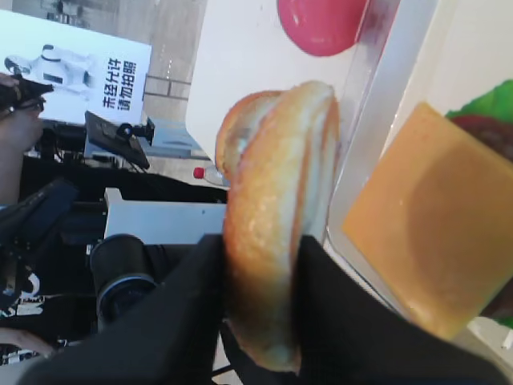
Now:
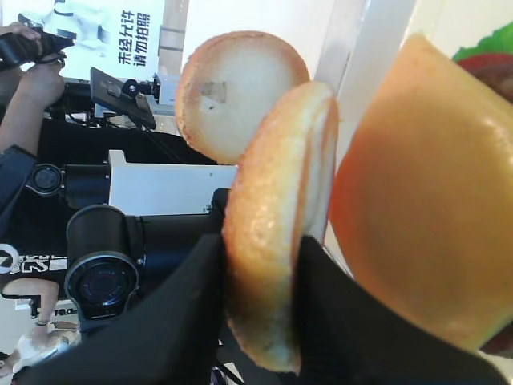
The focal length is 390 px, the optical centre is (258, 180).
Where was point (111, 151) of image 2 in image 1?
[107, 189]
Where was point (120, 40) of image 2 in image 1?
[106, 85]
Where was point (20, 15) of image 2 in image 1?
[7, 59]
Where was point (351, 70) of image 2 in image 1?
[362, 122]
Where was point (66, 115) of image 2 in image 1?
[55, 156]
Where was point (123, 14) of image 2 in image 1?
[110, 62]
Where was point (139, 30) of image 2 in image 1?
[124, 76]
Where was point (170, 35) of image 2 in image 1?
[154, 82]
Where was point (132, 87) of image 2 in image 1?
[127, 130]
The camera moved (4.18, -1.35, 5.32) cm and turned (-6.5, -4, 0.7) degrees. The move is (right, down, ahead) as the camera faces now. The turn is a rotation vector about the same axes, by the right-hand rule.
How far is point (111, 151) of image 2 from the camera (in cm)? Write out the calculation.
Match in image 1: (107, 189)
Lens distortion: small
Corrected for the turn = (107, 189) rotated by (6.5, 4, -0.7) degrees = (137, 147)
Parallax in x = 137 - 111 = 26 px
Pixels from centre = 137 - 258 = -121 px
Depth = (focal length × move right - pixels from centre × move ahead) / parallax = (390 × 4.18 - (-121) × 5.32) / 26 = (1630.2 - (-643.72)) / 26 = 2273.92 / 26 = 87.5 cm
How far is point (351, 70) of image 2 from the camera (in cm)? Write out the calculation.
Match in image 1: (362, 122)
Lens distortion: small
Corrected for the turn = (362, 122) rotated by (6.5, 4, -0.7) degrees = (394, 72)
Parallax in x = 394 - 351 = 43 px
Pixels from centre = 394 - 258 = 136 px
Depth = (focal length × move right - pixels from centre × move ahead) / parallax = (390 × 4.18 - 136 × 5.32) / 43 = (1630.2 - 723.52) / 43 = 906.68 / 43 = 21.1 cm
